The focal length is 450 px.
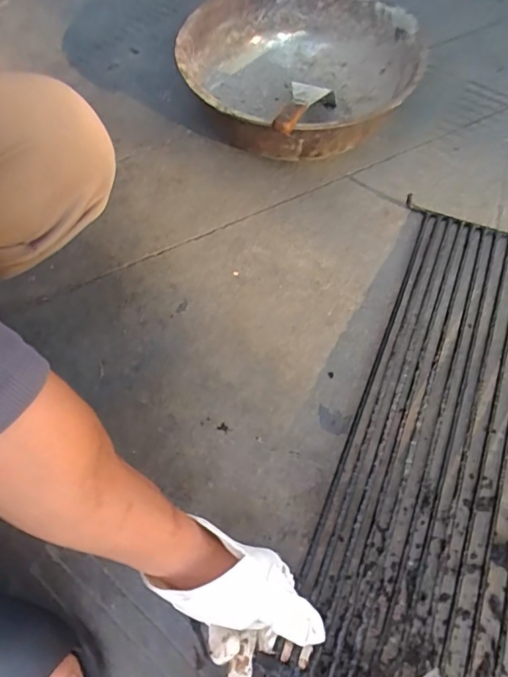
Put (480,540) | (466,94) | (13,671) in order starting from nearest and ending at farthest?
(13,671)
(480,540)
(466,94)

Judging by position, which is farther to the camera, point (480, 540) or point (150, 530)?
point (480, 540)

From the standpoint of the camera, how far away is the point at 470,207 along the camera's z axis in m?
0.67

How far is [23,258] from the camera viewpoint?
367 mm

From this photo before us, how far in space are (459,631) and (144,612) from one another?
0.30 m

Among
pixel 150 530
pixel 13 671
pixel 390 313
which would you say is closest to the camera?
pixel 150 530

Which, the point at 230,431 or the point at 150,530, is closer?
the point at 150,530

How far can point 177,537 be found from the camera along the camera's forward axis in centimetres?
35.6

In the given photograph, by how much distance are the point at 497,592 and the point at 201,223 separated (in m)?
0.57

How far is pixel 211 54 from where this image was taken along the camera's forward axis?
31.16 inches

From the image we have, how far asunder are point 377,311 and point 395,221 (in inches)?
6.41

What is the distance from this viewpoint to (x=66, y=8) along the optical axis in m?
0.98

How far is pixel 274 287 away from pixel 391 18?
0.49m

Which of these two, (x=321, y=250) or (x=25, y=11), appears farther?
(x=25, y=11)

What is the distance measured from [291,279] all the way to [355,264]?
3.56 inches

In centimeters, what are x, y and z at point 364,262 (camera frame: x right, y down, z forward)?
(15.4, -10.6, 63.4)

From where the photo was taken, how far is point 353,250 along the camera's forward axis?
642mm

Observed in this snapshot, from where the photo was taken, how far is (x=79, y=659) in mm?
427

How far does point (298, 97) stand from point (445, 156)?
26.0 cm

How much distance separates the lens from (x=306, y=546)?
0.48 m

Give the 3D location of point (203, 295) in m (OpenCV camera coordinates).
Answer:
(-0.070, -0.060, 0.620)

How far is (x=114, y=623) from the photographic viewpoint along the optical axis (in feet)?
1.48

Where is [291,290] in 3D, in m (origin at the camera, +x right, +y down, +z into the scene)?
(0.051, -0.067, 0.626)
